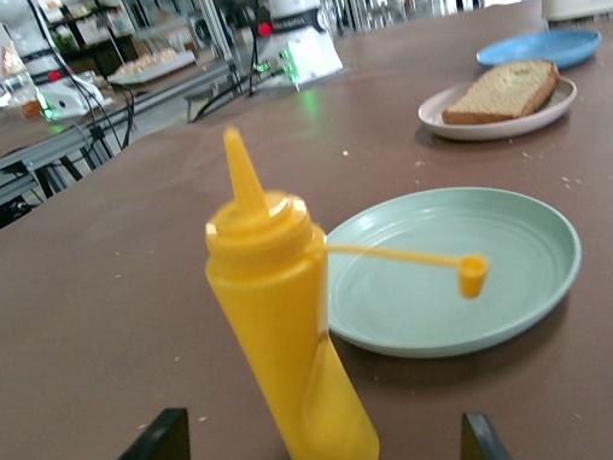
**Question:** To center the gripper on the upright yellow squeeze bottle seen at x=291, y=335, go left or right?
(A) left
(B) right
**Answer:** (A) left

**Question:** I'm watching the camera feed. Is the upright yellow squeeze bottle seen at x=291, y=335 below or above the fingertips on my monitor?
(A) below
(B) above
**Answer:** (B) above

